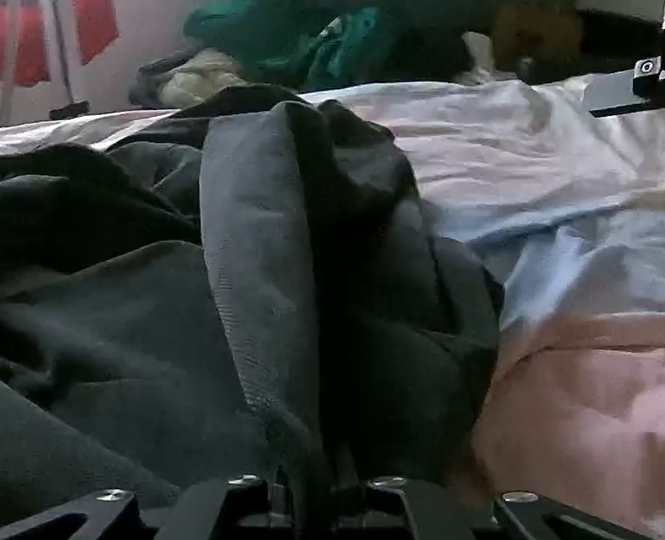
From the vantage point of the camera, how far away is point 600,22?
69.66 inches

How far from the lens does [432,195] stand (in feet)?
1.685

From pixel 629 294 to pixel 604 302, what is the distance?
0.027 m

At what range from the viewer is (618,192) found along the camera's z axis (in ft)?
1.775

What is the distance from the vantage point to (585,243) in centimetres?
40.5

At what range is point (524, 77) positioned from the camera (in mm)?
1360

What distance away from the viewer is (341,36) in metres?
1.478

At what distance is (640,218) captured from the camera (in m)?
0.479

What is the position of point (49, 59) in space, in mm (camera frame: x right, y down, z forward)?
(-651, -499, 1227)

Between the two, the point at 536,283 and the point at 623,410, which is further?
the point at 536,283

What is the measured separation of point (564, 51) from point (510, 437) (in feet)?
5.930

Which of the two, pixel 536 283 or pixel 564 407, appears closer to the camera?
pixel 564 407

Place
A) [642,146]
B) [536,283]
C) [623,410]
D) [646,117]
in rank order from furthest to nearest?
1. [646,117]
2. [642,146]
3. [536,283]
4. [623,410]

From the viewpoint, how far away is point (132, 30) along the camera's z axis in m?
1.628

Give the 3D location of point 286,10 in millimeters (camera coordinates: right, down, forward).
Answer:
(-132, -767, 1656)

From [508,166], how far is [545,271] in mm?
251

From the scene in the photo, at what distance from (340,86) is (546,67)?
52.1 cm

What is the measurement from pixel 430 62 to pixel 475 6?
587 millimetres

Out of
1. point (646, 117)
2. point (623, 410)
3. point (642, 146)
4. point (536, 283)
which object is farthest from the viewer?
point (646, 117)

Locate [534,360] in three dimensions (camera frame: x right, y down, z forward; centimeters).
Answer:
(10.5, 4.6, 29.9)

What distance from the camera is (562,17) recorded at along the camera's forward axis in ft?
5.617

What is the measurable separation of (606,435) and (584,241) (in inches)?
8.20
